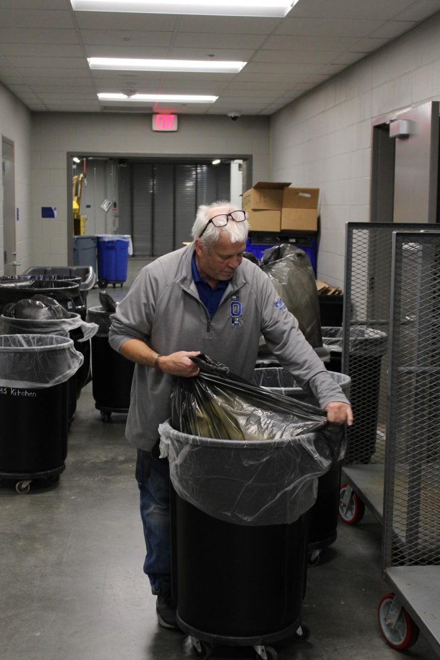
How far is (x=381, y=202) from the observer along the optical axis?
6089 mm

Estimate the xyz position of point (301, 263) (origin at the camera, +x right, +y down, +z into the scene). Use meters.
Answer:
(0.38, -0.31, 3.59)

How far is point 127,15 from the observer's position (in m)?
5.28

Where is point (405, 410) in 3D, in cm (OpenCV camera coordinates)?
(64, 27, 262)

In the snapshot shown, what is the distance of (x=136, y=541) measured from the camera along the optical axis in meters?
3.45

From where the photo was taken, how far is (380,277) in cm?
529

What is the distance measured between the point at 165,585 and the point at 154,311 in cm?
98

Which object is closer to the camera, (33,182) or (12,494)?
(12,494)

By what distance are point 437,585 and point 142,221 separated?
19.6 meters

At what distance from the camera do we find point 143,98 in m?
9.32

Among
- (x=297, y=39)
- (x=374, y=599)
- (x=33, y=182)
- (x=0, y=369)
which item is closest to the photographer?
(x=374, y=599)

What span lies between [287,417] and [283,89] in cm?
654

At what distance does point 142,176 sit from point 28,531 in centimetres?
1850

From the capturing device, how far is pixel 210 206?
247 centimetres

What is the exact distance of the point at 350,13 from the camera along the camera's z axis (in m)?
5.10

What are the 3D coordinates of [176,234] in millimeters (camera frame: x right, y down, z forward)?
(-1230, -2701, 21694)

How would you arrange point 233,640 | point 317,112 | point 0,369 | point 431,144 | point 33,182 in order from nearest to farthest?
point 233,640 < point 0,369 < point 431,144 < point 317,112 < point 33,182

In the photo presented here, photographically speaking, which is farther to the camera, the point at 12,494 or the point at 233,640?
the point at 12,494

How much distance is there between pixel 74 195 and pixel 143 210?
583 centimetres

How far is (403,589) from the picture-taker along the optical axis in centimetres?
244

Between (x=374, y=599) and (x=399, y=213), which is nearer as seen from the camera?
(x=374, y=599)

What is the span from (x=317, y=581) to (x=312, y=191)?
537cm

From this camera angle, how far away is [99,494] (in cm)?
404
